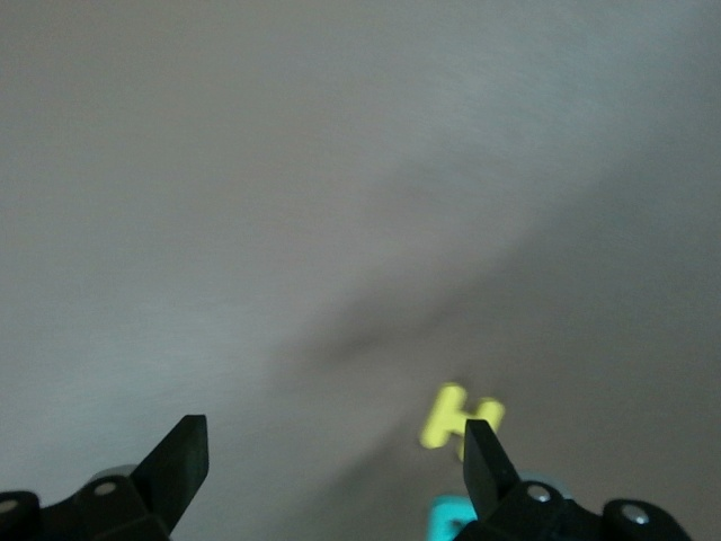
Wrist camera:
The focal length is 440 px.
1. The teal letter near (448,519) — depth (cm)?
20.9cm
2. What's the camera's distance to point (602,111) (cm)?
21.2cm
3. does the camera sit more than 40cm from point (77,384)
No
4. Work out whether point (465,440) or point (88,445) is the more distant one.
Point (88,445)
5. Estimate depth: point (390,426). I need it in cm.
21.5cm
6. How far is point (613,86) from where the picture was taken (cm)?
21.2cm
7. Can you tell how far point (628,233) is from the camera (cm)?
21.3cm
